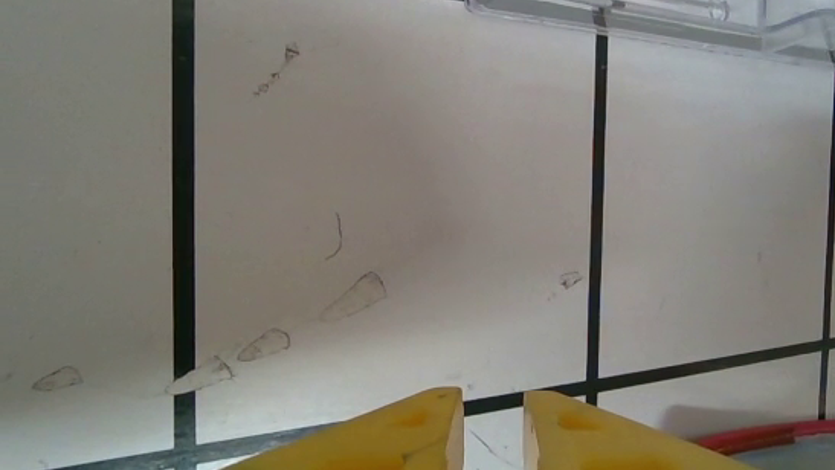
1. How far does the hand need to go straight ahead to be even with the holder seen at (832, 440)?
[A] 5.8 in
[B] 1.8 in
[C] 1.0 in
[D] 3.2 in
D
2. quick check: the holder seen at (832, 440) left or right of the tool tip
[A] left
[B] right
B
